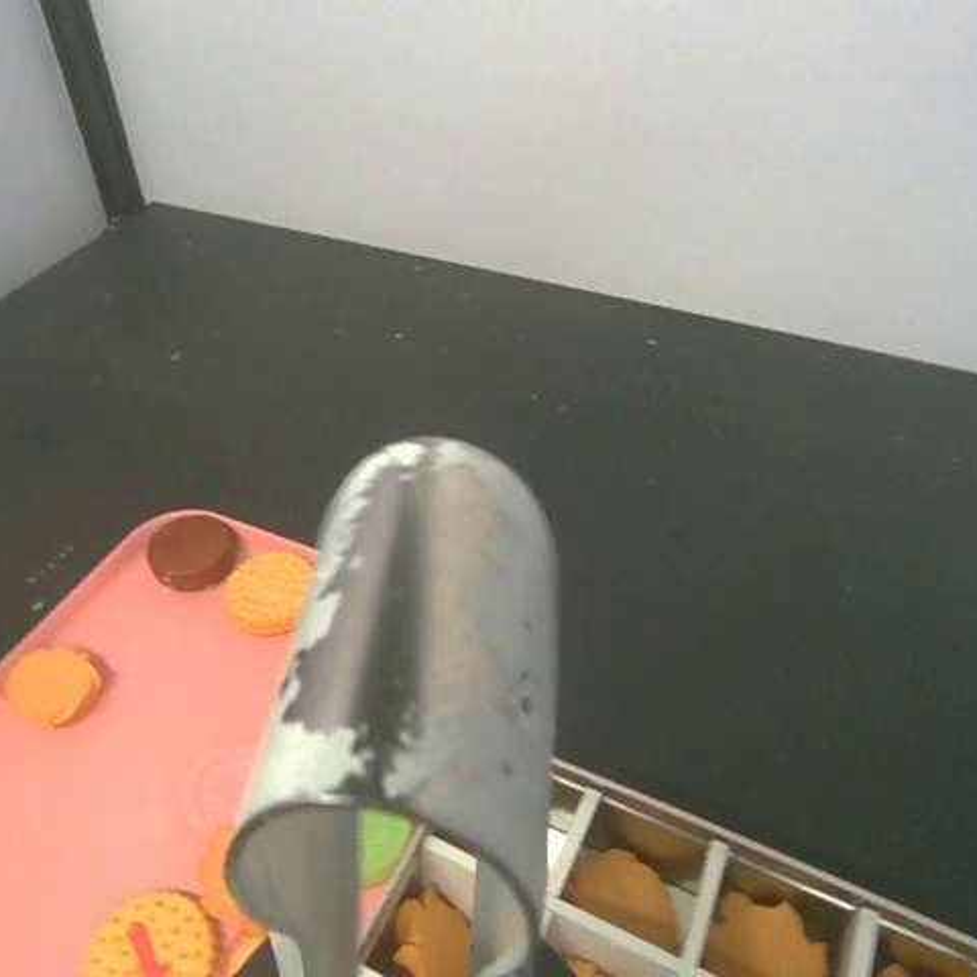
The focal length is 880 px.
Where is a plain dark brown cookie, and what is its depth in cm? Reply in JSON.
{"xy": [192, 548], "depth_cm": 45.2}
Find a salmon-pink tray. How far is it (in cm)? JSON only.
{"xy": [23, 823], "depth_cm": 36.4}
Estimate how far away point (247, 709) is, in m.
0.40
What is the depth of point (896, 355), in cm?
56.6
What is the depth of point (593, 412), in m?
0.54
